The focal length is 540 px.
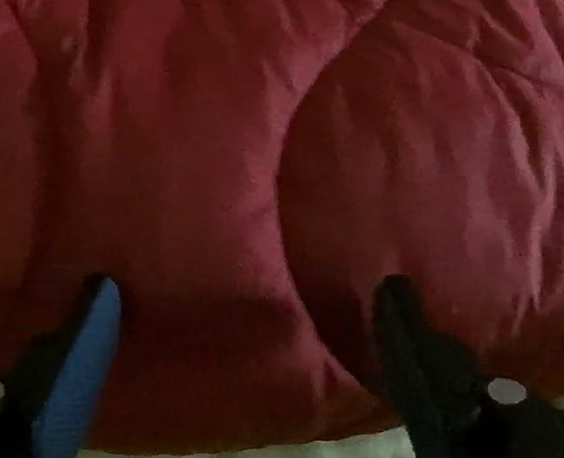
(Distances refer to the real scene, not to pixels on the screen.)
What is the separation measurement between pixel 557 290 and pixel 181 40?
14.4 cm

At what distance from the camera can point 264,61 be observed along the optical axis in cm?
16.4

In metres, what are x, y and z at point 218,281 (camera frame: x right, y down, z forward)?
(-0.016, 0.014, 0.137)

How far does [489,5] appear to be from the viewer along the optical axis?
188 mm

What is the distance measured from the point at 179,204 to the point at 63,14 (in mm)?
83

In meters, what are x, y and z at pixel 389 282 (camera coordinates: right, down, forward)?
(0.023, 0.012, 0.115)

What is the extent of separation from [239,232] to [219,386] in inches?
1.62

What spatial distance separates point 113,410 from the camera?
0.454 ft

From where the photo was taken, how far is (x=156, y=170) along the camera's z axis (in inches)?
5.65

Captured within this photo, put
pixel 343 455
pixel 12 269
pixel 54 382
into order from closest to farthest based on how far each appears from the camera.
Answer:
pixel 54 382, pixel 12 269, pixel 343 455

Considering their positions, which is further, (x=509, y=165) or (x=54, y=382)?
(x=509, y=165)

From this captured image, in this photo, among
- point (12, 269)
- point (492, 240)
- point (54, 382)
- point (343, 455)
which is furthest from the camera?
point (343, 455)

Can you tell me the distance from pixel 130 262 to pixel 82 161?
32 mm

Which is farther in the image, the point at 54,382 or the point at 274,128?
the point at 274,128

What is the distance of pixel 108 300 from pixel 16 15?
112 millimetres

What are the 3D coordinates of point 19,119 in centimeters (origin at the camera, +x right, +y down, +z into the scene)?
(-7.7, -3.0, 14.2)

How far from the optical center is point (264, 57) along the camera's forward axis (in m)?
0.164

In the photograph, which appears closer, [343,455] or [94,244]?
[94,244]

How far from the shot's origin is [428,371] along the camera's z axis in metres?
0.089

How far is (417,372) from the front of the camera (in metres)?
0.090

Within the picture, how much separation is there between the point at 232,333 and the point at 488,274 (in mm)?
74

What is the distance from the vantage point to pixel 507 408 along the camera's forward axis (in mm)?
76

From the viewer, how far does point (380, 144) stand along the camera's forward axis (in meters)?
0.156
